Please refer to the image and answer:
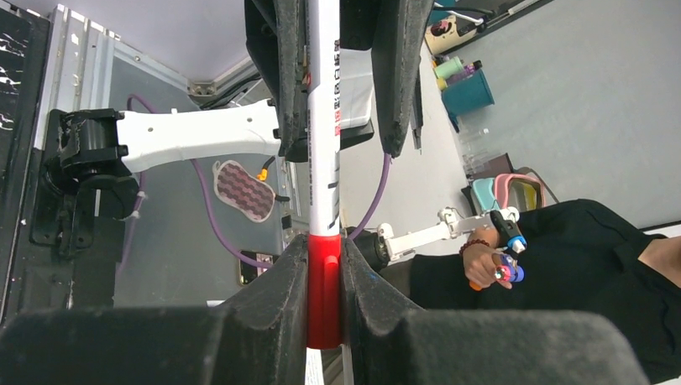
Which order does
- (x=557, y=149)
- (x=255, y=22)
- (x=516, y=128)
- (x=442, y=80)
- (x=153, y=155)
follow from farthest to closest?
(x=442, y=80) > (x=516, y=128) > (x=557, y=149) > (x=153, y=155) > (x=255, y=22)

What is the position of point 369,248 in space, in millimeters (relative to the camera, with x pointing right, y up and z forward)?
(85, -164, 1058)

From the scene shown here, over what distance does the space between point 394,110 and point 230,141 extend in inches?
14.60

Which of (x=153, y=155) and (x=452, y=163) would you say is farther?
(x=452, y=163)

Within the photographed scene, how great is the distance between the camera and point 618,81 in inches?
81.96

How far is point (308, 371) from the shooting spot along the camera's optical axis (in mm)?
777

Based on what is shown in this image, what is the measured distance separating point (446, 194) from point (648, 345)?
1296mm

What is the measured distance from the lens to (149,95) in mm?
666

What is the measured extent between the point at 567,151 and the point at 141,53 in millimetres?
2246

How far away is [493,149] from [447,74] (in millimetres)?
604

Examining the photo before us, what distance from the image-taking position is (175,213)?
0.626 m

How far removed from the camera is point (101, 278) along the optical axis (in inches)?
19.32

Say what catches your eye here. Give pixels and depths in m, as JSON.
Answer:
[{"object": "white marker", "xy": [324, 120], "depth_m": 0.114}]

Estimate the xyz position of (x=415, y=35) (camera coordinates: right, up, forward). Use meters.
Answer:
(0.024, 0.050, 0.118)

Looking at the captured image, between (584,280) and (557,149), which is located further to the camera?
(557,149)

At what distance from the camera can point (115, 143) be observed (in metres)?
0.417

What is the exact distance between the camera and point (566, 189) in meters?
2.108

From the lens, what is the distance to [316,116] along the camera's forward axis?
0.373 ft
